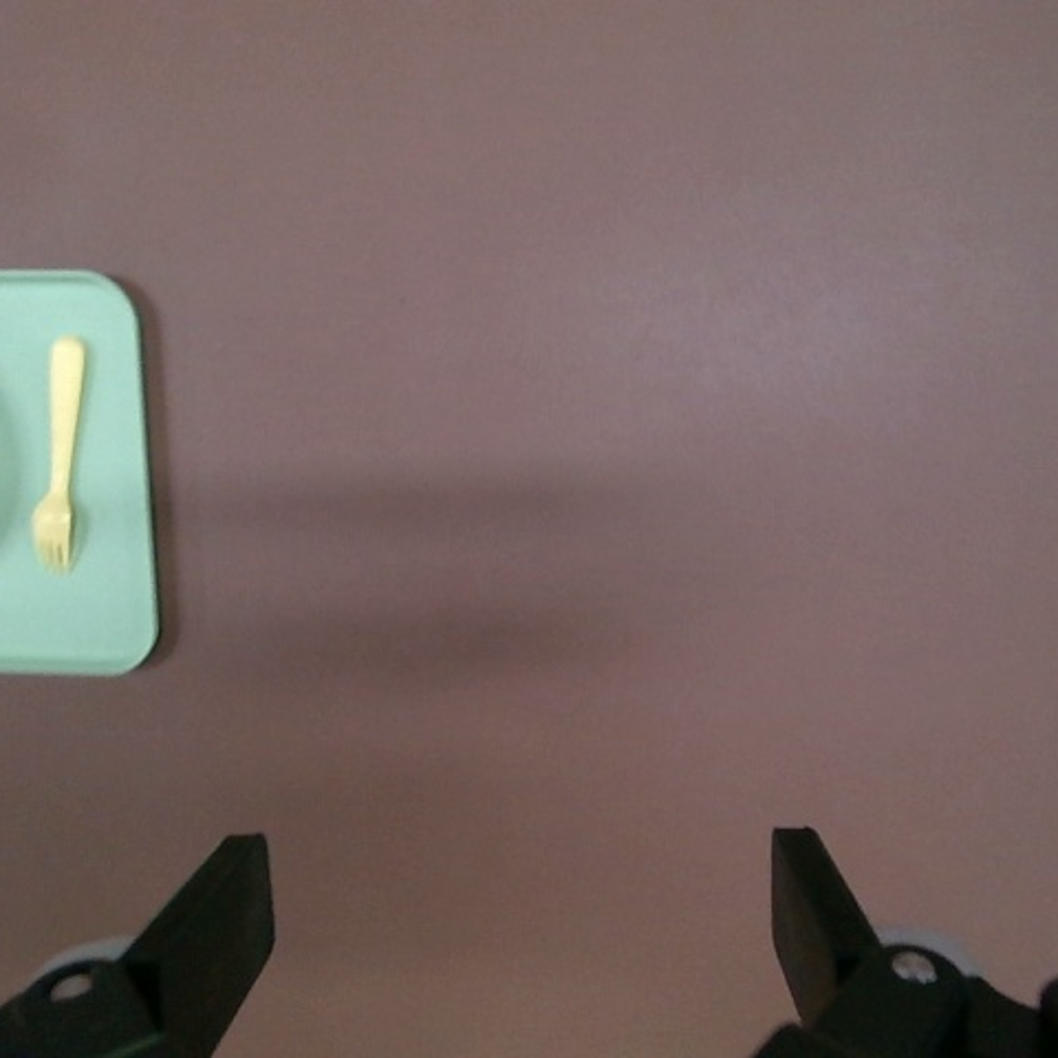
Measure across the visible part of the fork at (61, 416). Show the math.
Actual span ≈ 15.5 cm
Edges: (50, 566), (67, 336)
Span in pixels = √((67 - 50)² + (566 - 336)²) = 231 px
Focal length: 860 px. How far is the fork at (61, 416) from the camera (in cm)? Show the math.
Depth = focal length · actual span / span in pixels = 860 · 15.5 / 231 = 57.7 cm
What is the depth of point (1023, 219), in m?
0.50
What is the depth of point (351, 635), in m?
0.57
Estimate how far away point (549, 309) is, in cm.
53.0
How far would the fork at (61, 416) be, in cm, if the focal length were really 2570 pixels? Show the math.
Depth = focal length · actual span / span in pixels = 2570 · 15.5 / 231 = 172.4 cm
